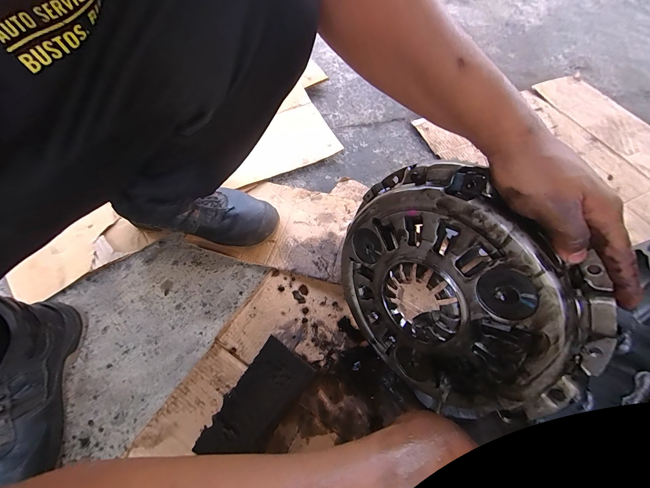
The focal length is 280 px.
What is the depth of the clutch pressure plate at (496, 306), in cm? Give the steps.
Endpoints: (342, 291), (613, 291)
Real size: about 32.2 cm
Apparent size = 613 - 342 = 271 px
Depth = focal length * real size / apparent size = 280 * 32.2 / 271 = 33.3 cm
